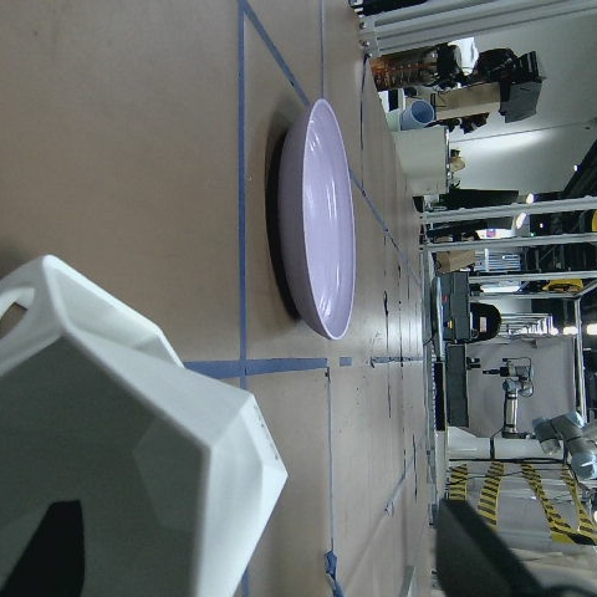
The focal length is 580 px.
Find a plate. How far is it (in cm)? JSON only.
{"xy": [315, 199], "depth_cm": 51.7}
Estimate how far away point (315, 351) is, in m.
0.525
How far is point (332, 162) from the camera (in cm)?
54.5
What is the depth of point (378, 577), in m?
0.824
